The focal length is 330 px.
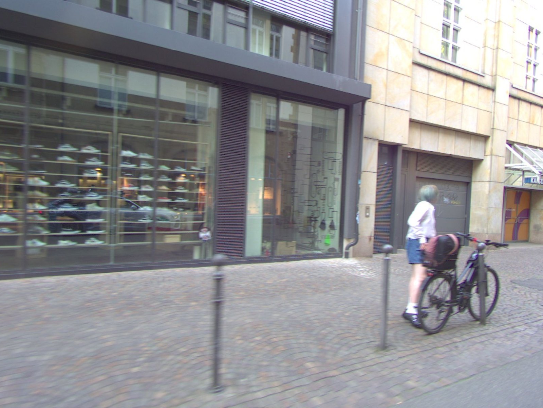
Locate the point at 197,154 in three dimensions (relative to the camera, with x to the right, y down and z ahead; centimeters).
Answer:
(-176, -112, 792)

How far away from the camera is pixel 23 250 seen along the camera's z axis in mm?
6415

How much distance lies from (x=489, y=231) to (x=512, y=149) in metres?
3.52

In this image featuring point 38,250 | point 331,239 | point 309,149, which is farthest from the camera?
point 309,149

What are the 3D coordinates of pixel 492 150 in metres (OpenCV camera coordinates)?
(7.84, -1.81, 12.15)

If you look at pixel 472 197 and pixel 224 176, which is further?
pixel 472 197

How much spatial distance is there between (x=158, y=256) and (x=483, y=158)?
11667 mm

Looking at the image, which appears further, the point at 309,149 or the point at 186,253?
the point at 309,149

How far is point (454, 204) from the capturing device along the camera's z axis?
1259 cm

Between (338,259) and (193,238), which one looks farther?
(338,259)

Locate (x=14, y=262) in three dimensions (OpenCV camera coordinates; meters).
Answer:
(-4.42, 0.96, 5.59)

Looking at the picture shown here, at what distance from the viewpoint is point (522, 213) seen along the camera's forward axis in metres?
15.6

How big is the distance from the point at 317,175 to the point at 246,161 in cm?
279

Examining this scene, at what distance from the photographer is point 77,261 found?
19.4ft

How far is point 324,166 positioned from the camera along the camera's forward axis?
9.41 m

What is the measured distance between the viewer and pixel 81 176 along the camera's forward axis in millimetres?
5696

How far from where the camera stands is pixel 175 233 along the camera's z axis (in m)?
6.71

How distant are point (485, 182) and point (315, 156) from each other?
684 centimetres

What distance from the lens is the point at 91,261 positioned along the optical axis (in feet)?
19.4

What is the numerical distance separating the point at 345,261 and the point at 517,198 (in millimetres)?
11866

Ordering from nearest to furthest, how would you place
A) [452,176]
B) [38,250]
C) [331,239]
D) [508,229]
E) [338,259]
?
1. [38,250]
2. [338,259]
3. [331,239]
4. [452,176]
5. [508,229]

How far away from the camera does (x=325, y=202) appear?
9.26 m

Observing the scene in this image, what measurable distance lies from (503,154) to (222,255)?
38.9ft
